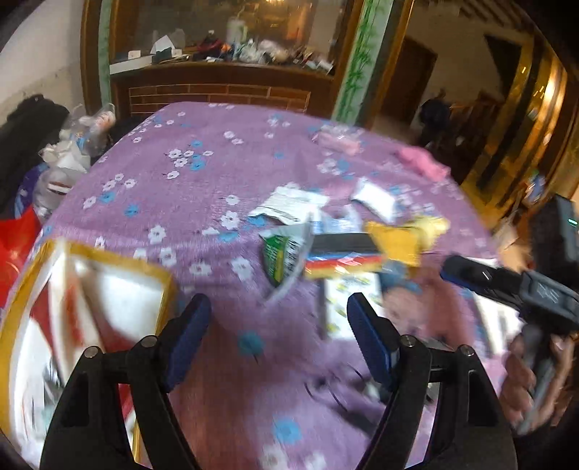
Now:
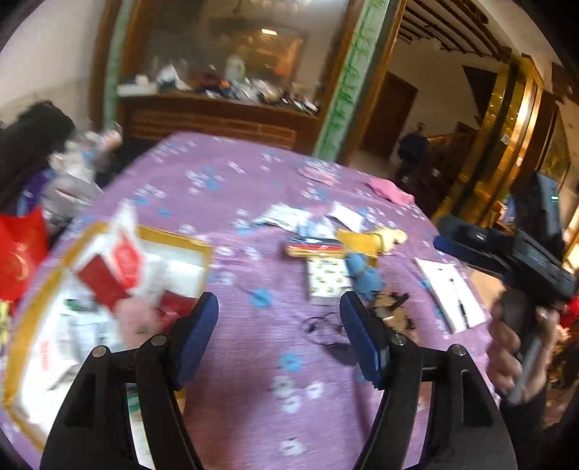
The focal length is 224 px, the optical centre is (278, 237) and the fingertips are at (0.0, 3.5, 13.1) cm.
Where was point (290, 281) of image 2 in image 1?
[295, 310]
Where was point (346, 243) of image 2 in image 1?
[379, 246]
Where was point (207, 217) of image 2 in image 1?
[185, 213]
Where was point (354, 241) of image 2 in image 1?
[389, 241]
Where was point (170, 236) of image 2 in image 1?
[124, 258]
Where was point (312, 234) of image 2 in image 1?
[330, 233]
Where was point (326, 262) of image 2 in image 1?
[352, 280]
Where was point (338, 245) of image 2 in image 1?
[370, 255]
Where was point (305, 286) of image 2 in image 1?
[319, 318]
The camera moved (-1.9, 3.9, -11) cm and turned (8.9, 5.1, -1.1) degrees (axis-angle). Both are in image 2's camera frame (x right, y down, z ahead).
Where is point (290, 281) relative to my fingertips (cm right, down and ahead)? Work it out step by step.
Same point in image 1: (295, 310)
Lens distortion: small
Corrected for the turn = (295, 310) rotated by (-8.9, -5.1, 1.1) degrees = (274, 351)
Disparity in y = 351 - 281 = 70 px
Pixels from centre = 351 - 237 = 114 px
Depth = (focal length · move down - pixels from centre · move ahead) / disparity = (224 · 3.9 - 114 · (-11)) / 70 = (873.6 - (-1254)) / 70 = 2127.6 / 70 = 30.4 cm
Right of the camera ≈ 1.7 cm
Down from the camera ≈ 6.1 cm
From the fingertips = (right, down, depth) - fingertips = (1.7, 6.1, 30.4) - (0.0, 3.5, 13.1) = (1.7, 2.6, 17.3) cm
Between the fingers? no
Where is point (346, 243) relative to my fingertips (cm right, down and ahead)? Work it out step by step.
Same point in image 1: (379, 246)
Lens distortion: small
Corrected for the turn = (379, 246) rotated by (-8.9, -5.1, 1.1) degrees = (357, 282)
Disparity in y = 282 - 243 = 39 px
Pixels from centre = 282 - 237 = 45 px
Depth = (focal length · move down - pixels from centre · move ahead) / disparity = (224 · 3.9 - 45 · (-11)) / 39 = (873.6 - (-495)) / 39 = 1368.6 / 39 = 35.1 cm
Right of the camera ≈ 11.0 cm
Down from the camera ≈ 1.1 cm
From the fingertips = (right, down, depth) - fingertips = (11.0, 1.1, 35.1) - (0.0, 3.5, 13.1) = (11.0, -2.4, 22.0) cm
Between the fingers? no
